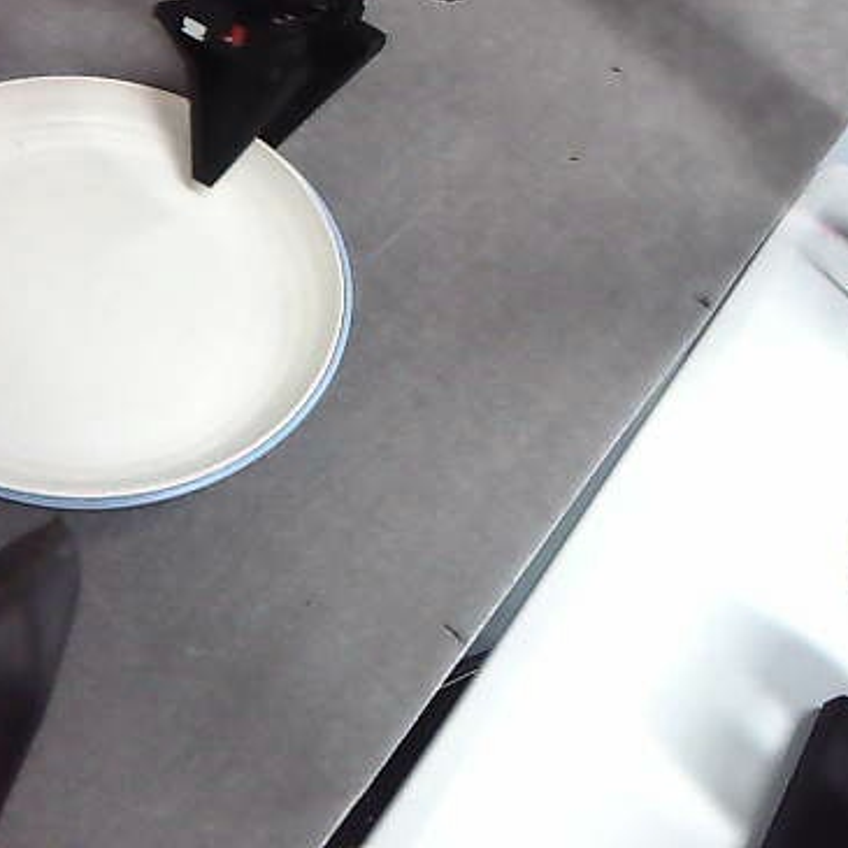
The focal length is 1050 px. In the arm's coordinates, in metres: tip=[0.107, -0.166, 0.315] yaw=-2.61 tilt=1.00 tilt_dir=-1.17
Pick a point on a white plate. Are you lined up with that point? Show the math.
White plate: pixel (63, 293)
Spot straight below the gripper: below the image
Offset right in the image ≈ -0.124 m
Offset up in the image ≈ 0.221 m
Image right, in the arm's axes = (cos(yaw), sin(yaw)) = (cos(-2.61), sin(-2.61)) = (-0.862, -0.507)
Image up, in the arm's axes = (-sin(yaw), cos(yaw)) = (0.507, -0.862)
Move = offset right · image right + offset up · image up = -0.124 · (-0.862, -0.507) + 0.221 · (0.507, -0.862) = (0.219, -0.128) m
Target = tip + move = (0.107, -0.166) + (0.219, -0.128) = (0.326, -0.294) m
Length of the move = √(0.219² + (-0.128)²) = 0.254 m
Lined up (within 0.02 m)? 0.254 ≥ 0.02, so no
